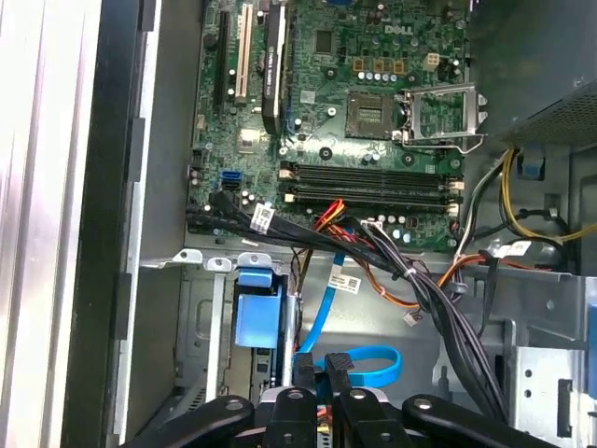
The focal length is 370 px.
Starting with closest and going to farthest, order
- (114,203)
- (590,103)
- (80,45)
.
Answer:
1. (114,203)
2. (590,103)
3. (80,45)

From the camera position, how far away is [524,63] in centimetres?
26.2

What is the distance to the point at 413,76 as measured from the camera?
1.114ft

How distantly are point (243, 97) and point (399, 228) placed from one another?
18.0 centimetres

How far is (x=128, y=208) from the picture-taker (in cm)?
17.8

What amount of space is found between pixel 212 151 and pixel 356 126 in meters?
0.133

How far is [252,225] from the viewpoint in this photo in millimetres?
263

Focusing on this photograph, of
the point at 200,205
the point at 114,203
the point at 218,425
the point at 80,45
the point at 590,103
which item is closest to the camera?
the point at 218,425

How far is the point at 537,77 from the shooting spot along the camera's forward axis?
247 millimetres

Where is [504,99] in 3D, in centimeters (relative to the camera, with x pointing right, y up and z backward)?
(16.3, 10.1, -28.7)

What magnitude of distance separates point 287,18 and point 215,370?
248 millimetres

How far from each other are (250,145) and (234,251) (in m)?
0.098

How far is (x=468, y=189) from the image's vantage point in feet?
1.125

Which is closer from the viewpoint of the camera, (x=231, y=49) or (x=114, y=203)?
(x=114, y=203)

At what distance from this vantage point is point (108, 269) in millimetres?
172

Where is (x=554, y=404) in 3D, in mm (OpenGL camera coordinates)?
(130, -89, -184)

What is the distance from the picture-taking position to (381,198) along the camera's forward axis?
1.061ft

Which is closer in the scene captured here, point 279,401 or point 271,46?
point 279,401

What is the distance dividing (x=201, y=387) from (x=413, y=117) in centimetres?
30.3

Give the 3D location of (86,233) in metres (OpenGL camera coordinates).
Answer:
(-0.099, -0.003, -0.173)

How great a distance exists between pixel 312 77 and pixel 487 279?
0.745ft

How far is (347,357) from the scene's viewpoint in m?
0.160
